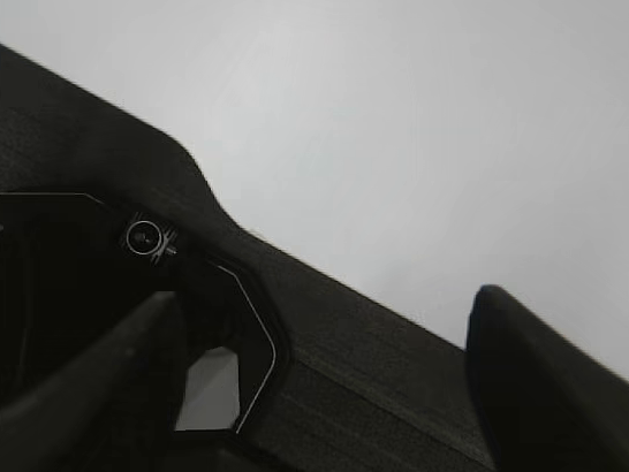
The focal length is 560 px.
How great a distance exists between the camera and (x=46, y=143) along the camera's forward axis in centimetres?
96.8

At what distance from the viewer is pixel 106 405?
0.274 ft

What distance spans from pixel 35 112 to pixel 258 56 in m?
0.826

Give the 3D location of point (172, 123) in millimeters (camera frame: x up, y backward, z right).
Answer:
(55, -280, -70)

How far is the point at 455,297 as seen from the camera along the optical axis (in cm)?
27.5

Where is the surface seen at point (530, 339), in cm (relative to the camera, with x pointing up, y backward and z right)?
(-1.7, -9.4, 3.6)

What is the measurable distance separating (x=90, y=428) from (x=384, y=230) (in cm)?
21.1

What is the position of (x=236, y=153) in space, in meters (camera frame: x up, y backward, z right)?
(0.041, -0.279, -0.038)

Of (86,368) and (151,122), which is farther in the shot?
(151,122)

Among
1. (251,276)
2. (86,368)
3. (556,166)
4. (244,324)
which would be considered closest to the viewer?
(86,368)

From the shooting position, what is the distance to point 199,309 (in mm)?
892

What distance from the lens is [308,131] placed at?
27.9 centimetres

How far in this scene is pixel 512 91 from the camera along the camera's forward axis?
0.912ft

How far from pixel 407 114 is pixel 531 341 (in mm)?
201

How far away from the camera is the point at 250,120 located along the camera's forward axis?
0.918 feet

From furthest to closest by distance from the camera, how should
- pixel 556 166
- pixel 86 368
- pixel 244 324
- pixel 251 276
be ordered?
1. pixel 251 276
2. pixel 244 324
3. pixel 556 166
4. pixel 86 368

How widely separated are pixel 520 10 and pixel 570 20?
0.026 metres

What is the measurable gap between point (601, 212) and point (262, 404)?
2.451 feet

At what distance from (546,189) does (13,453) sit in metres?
0.261

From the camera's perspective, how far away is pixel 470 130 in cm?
27.8

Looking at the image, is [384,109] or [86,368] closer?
[86,368]

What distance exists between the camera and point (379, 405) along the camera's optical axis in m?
0.980

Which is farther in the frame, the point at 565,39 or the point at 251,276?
the point at 251,276
